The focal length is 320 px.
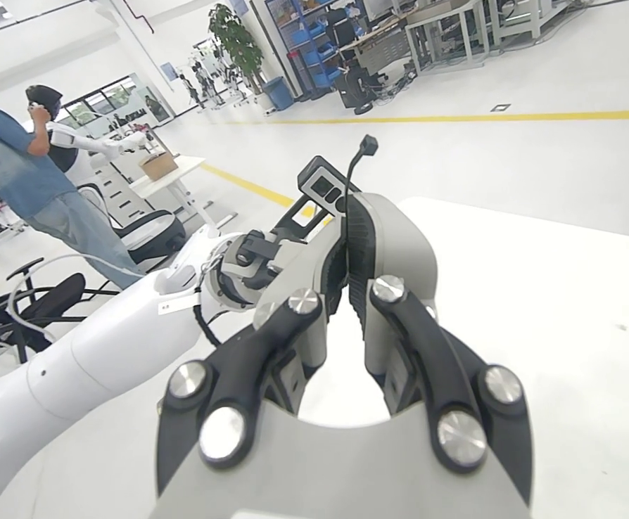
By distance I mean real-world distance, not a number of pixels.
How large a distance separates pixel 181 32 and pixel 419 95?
5276 millimetres

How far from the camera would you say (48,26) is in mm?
5221

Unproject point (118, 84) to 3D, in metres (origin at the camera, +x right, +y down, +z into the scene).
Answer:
(-3.623, -3.307, 5.810)

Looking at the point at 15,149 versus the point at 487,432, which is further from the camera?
the point at 15,149

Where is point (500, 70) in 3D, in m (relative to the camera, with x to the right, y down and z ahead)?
(1.870, -1.892, 2.707)

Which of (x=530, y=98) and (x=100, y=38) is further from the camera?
(x=100, y=38)

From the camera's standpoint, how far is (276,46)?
15.064 feet

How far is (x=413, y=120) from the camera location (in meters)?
2.77

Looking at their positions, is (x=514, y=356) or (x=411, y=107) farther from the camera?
(x=411, y=107)

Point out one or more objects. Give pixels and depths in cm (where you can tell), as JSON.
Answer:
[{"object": "tabletop", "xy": [606, 323], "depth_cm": 41.7}, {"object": "zip tie", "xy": [369, 146]}]

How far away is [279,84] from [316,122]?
5.316ft

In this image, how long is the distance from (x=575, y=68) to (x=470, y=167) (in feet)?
4.71

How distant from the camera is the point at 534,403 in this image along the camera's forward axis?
15.97 inches

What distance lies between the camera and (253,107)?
598.5cm

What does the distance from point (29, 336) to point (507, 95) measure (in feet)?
12.70

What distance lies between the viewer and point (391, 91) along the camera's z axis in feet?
11.66

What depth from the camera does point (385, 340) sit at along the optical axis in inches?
3.51

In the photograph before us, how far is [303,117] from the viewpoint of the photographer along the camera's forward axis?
4436 millimetres
